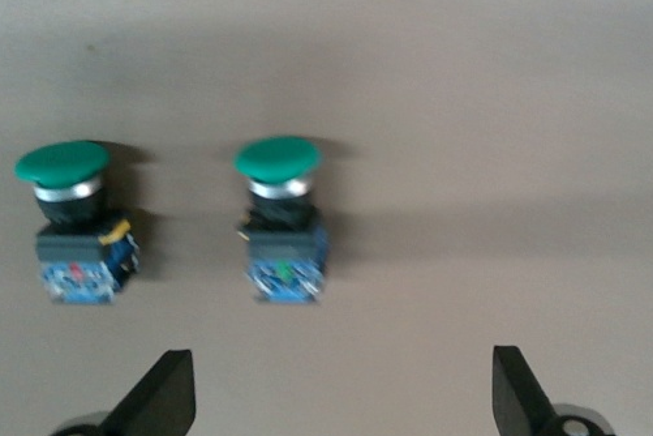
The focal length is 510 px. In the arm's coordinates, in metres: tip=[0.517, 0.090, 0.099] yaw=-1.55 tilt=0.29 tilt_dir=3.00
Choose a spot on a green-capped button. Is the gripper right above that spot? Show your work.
Green-capped button: at (63, 165)
Spot straight below the gripper: (367, 212)
Offset right in the image ≈ -0.140 m
Offset up in the image ≈ 0.037 m
Image right, in the arm's axes = (cos(yaw), sin(yaw)) = (cos(-1.55), sin(-1.55)) = (0.021, -1.000)
Image up, in the arm's axes = (-sin(yaw), cos(yaw)) = (1.000, 0.021)
Move = offset right × image right + offset up × image up = -0.140 × (0.021, -1.000) + 0.037 × (1.000, 0.021) = (0.034, 0.141) m
Target = tip + move = (0.517, 0.090) + (0.034, 0.141) = (0.551, 0.231) m
Distance to move = √(0.034² + 0.141²) = 0.145 m
Lined up (within 0.02 m)? 0.145 ≥ 0.02, so no
